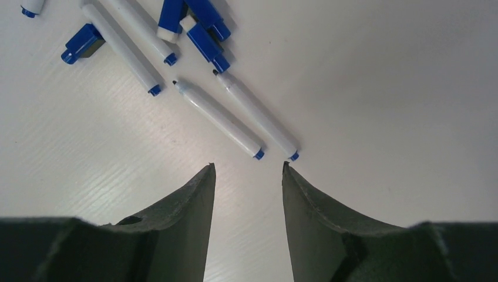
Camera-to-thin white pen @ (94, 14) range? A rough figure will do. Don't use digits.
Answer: seventeen centimetres
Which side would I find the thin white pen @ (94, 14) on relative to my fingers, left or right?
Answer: left
